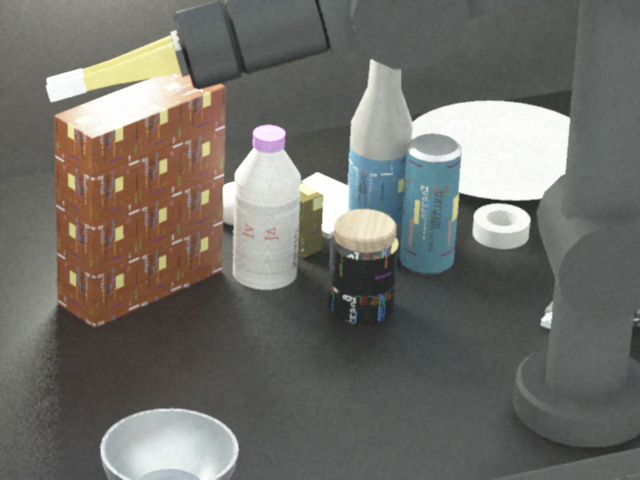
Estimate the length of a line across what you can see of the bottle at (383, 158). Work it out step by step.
Physical size ~ 5.5 cm
Edge pixels: (350, 155), (405, 161)
Size in pixels = sqrt((405 - 350)**2 + (161 - 155)**2) = 55 px
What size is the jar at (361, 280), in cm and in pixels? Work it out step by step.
Physical size ~ 10.9 cm
Edge pixels: (360, 324), (365, 209)
Size in pixels = sqrt((365 - 360)**2 + (324 - 209)**2) = 115 px
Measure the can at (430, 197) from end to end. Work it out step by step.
Physical size ~ 14.1 cm
Edge pixels: (426, 274), (435, 133)
Size in pixels = sqrt((435 - 426)**2 + (274 - 133)**2) = 141 px
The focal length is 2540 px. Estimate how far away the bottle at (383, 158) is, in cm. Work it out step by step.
Depth = focal length * physical size / size in pixels = 2540 * 5.5 / 55 = 254.0 cm
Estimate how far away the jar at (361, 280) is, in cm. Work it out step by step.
Depth = focal length * physical size / size in pixels = 2540 * 10.9 / 115 = 240.7 cm
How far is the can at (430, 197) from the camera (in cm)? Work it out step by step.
Depth = focal length * physical size / size in pixels = 2540 * 14.1 / 141 = 254.0 cm
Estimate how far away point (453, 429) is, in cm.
226.5
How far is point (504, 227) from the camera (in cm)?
253.4
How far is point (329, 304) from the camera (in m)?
2.41
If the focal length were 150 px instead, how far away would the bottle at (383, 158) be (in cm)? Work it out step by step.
Depth = focal length * physical size / size in pixels = 150 * 5.5 / 55 = 15.0 cm
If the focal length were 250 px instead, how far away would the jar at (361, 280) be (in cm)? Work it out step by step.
Depth = focal length * physical size / size in pixels = 250 * 10.9 / 115 = 23.7 cm
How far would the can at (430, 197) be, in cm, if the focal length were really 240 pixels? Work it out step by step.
Depth = focal length * physical size / size in pixels = 240 * 14.1 / 141 = 24.0 cm
